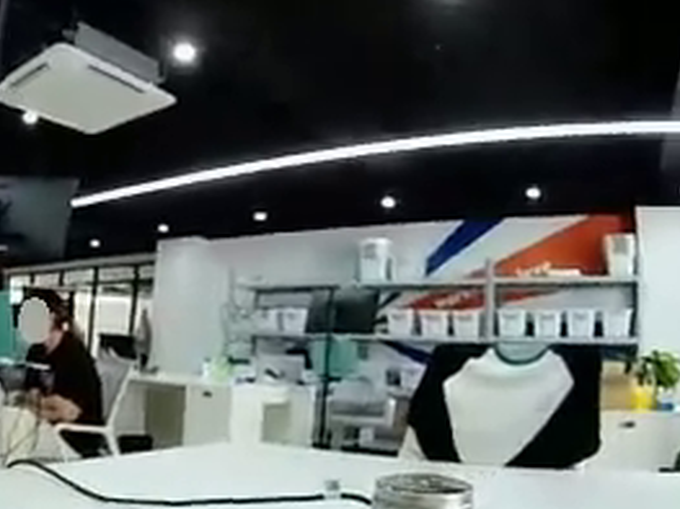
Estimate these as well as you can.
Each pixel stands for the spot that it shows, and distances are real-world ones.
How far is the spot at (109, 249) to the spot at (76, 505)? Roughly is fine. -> 577 centimetres
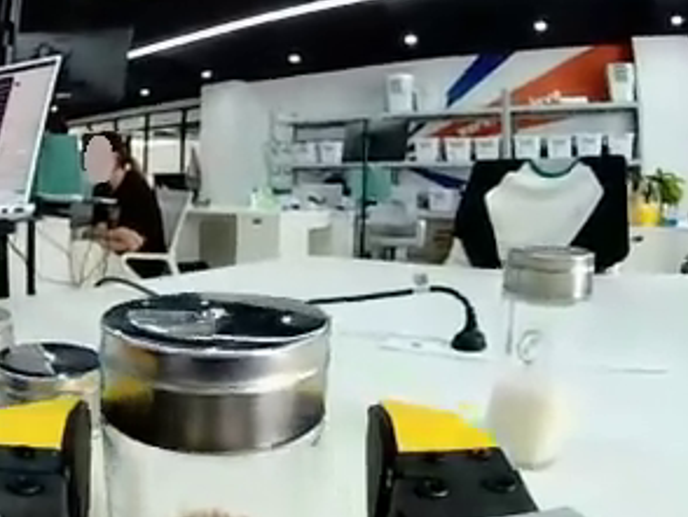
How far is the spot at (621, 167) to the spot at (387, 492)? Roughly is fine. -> 110 centimetres
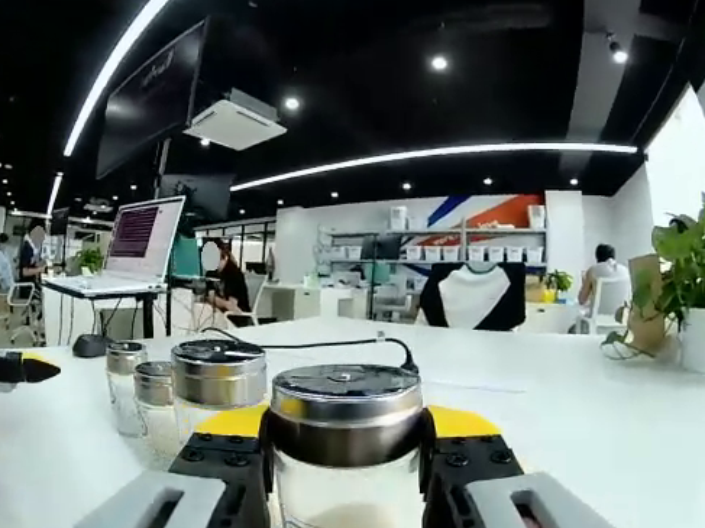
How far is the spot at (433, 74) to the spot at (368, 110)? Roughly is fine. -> 104 centimetres
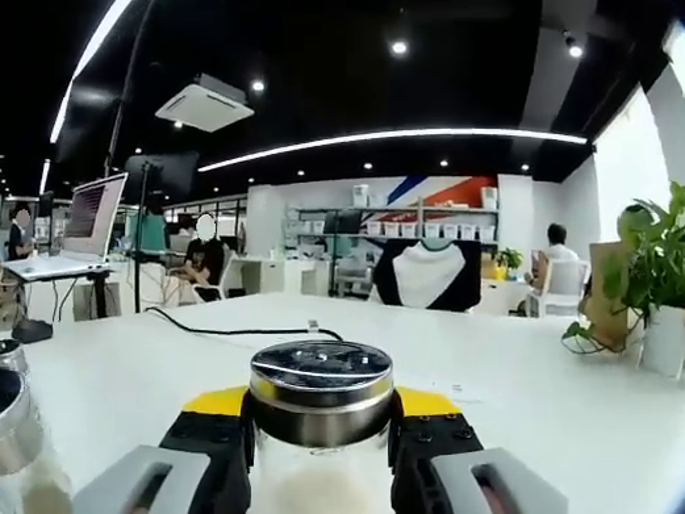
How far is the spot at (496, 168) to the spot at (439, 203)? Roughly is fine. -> 132 centimetres
